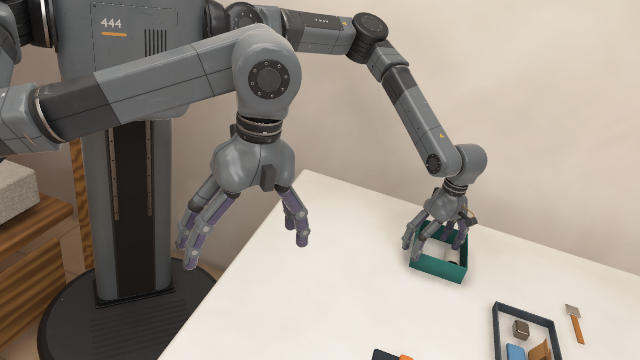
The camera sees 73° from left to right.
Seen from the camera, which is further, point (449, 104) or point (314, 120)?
point (314, 120)

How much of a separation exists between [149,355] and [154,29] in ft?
3.21

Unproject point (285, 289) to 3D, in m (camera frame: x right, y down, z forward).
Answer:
(-0.080, 0.255, 1.003)

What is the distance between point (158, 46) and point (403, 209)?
86.6cm

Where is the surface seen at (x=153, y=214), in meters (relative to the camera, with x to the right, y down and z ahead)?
(-0.522, 0.108, 1.352)

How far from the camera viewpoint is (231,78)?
1.853ft

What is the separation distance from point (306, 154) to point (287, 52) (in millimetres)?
1148

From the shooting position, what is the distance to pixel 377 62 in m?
1.12

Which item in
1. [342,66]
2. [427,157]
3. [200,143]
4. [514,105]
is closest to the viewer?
[427,157]

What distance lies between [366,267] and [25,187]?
1.10 meters

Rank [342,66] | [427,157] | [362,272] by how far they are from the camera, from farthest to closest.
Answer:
[342,66]
[362,272]
[427,157]

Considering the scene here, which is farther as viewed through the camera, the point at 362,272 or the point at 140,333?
the point at 140,333

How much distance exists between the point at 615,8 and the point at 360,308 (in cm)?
103.7

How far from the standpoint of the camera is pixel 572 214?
143.3 cm

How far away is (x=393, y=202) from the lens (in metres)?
1.42

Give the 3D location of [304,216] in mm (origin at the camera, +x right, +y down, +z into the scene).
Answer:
(-23, 54, 642)

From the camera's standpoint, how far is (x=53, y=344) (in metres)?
1.30

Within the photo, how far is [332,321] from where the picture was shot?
94.8 centimetres

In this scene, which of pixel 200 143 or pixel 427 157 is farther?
pixel 200 143

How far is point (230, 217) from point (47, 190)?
1023mm

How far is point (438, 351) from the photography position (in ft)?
3.06

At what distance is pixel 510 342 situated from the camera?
0.99 meters

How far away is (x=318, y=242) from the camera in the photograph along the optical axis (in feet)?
3.84
